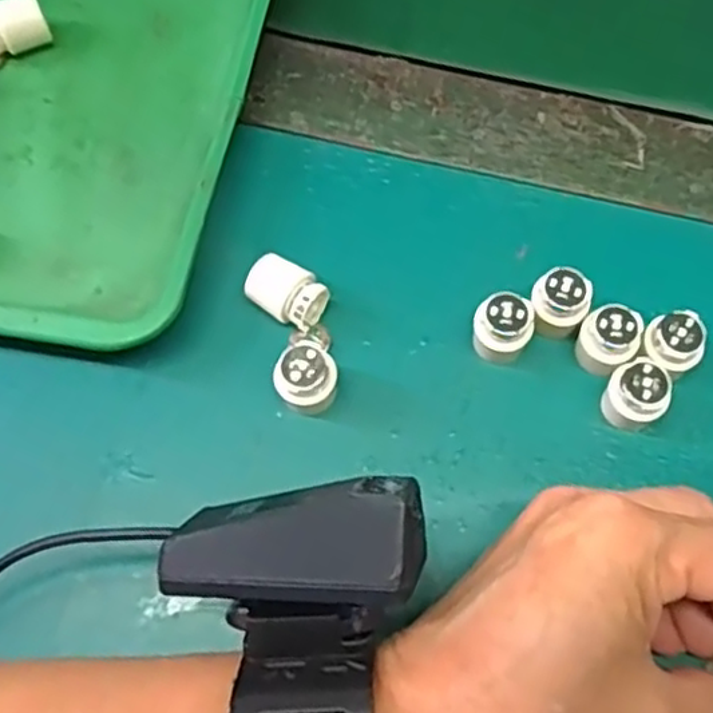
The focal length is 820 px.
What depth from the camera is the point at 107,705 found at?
8.44 inches

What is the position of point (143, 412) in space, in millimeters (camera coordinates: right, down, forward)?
(-76, 20, 306)

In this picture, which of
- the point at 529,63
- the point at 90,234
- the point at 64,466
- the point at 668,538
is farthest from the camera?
the point at 529,63

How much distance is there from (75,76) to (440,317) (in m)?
0.188

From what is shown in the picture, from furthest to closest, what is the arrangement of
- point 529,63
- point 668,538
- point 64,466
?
point 529,63 > point 64,466 > point 668,538

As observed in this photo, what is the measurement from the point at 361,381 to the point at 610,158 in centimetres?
14.4

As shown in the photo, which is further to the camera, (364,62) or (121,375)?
(364,62)

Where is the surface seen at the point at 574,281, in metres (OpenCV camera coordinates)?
(0.080, -0.027, 0.291)

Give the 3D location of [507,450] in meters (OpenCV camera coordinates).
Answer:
(0.055, 0.034, 0.295)

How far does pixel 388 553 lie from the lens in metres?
0.216

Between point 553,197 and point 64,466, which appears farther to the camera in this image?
point 553,197

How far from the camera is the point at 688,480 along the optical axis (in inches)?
11.45

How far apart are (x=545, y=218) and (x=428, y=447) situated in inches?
4.26

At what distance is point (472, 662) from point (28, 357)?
201 millimetres

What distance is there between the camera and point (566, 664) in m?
0.201

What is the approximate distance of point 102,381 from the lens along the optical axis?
0.310 meters

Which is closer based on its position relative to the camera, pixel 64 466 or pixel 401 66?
pixel 64 466

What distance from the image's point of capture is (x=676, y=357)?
28.1 centimetres

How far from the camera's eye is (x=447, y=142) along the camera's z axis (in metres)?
0.342

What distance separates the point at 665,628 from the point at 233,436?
16.0 cm

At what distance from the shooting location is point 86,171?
0.338m

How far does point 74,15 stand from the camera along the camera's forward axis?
1.208 feet

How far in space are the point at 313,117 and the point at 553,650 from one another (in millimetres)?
237
